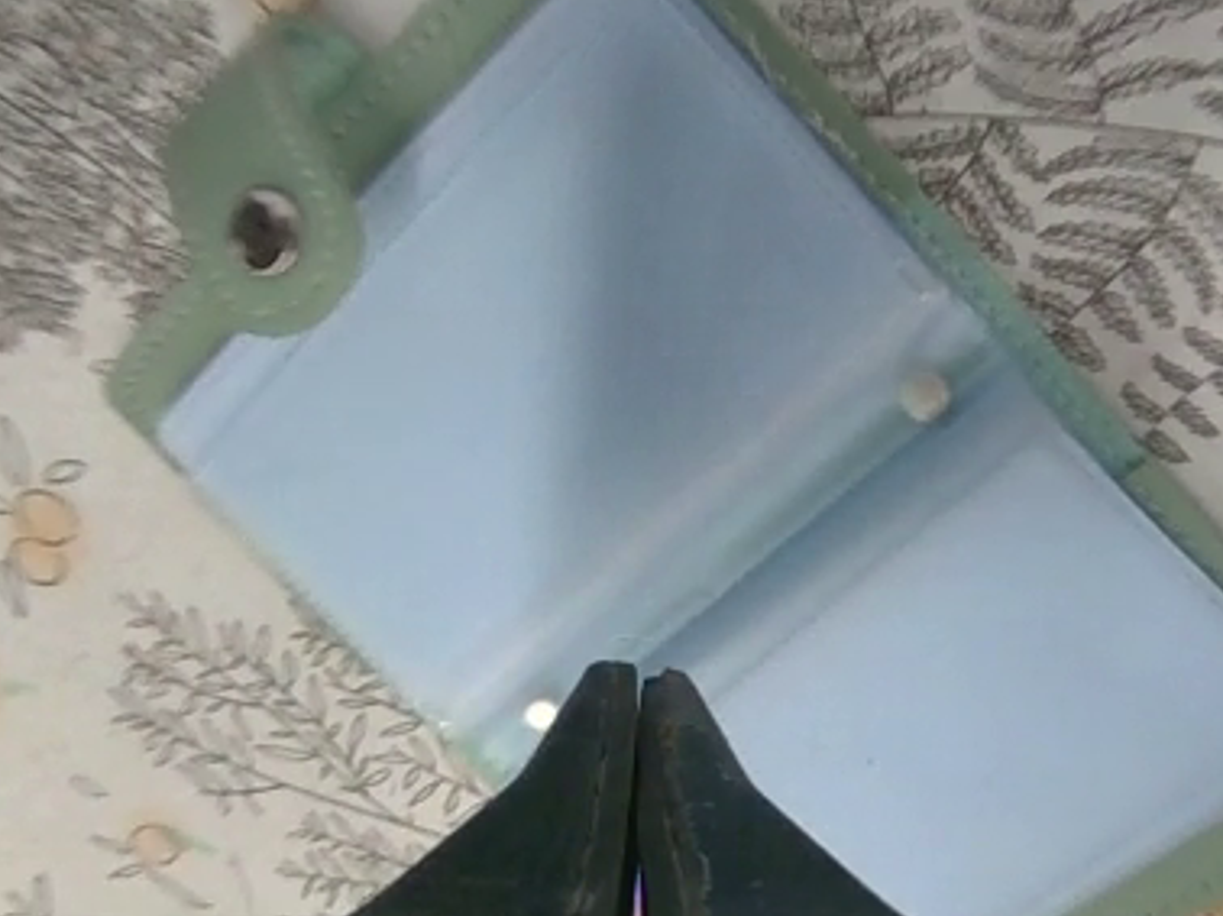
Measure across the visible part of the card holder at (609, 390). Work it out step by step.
Actual span ≈ 10.3 cm
Edge pixels: (455, 740), (985, 270)
Apparent span = √((985 − 455)² + (740 − 270)²) = 708 px
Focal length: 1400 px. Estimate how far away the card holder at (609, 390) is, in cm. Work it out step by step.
Distance = focal length × actual span / apparent span = 1400 × 10.3 / 708 = 20.4 cm
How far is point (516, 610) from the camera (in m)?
0.203
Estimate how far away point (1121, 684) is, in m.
0.188
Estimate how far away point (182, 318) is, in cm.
19.9
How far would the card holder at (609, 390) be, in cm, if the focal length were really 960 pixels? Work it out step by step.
Distance = focal length × actual span / apparent span = 960 × 10.3 / 708 = 14.0 cm
